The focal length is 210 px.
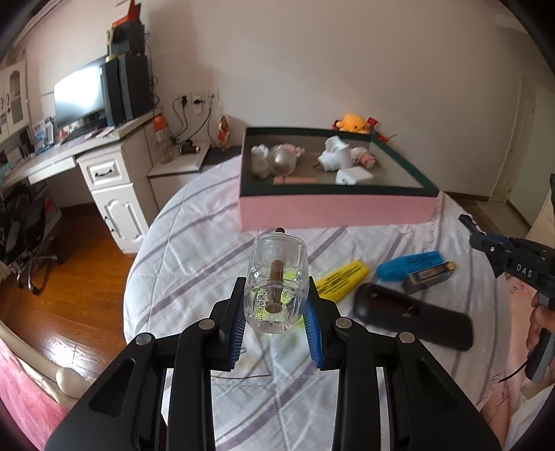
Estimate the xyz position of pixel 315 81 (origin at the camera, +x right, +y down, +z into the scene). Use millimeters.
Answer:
(263, -895, 1064)

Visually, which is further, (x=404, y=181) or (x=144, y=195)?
(x=144, y=195)

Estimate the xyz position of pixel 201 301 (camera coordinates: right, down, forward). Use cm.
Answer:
(-6.2, 6.4, 17.2)

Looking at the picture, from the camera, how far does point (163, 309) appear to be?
16.2cm

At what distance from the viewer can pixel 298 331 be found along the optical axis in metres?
0.157

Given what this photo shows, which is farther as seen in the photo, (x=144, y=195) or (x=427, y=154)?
(x=427, y=154)

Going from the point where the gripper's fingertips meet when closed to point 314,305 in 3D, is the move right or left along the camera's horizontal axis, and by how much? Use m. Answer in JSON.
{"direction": "right", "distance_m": 0.018}

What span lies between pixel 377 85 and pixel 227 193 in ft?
4.663

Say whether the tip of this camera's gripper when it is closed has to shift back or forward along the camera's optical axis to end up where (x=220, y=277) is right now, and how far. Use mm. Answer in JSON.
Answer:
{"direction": "forward", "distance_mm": 62}

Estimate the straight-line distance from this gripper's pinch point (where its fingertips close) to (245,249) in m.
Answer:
0.096

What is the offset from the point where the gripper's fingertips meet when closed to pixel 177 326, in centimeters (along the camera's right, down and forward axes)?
(-7.9, 4.7, 2.1)

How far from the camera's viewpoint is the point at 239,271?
20.0cm

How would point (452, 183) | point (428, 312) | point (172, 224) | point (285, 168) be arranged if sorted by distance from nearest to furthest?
point (428, 312), point (172, 224), point (285, 168), point (452, 183)

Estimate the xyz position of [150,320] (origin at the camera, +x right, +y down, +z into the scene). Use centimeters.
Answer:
(-10.7, 8.1, 15.3)

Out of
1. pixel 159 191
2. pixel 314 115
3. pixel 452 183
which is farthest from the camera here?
pixel 452 183

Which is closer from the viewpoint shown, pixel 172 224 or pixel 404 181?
pixel 172 224

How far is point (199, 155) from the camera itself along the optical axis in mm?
1088

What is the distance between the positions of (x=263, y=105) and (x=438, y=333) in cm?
133.4

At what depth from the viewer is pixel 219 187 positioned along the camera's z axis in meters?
0.309

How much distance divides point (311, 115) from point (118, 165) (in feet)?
3.719

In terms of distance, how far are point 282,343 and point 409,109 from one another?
174.5 centimetres

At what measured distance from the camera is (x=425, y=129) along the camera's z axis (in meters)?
1.276

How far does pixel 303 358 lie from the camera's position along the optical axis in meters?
0.139

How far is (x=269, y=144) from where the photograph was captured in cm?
40.2

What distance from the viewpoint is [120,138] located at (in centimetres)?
66.8

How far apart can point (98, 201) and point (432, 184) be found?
4.182 feet

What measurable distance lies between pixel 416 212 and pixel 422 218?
0.077 ft
